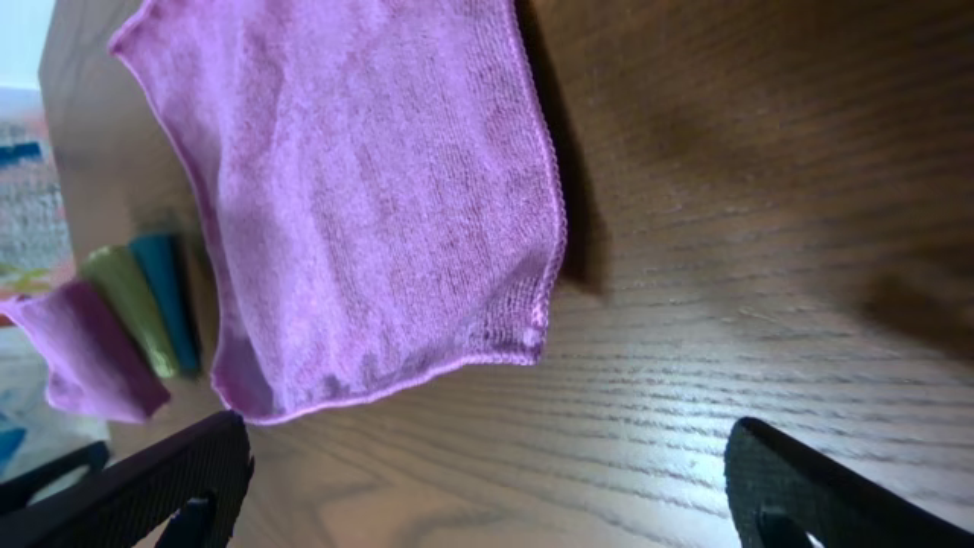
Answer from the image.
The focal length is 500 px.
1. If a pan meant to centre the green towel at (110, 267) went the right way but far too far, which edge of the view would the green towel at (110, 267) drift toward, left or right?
right
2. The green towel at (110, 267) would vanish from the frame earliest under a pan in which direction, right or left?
right
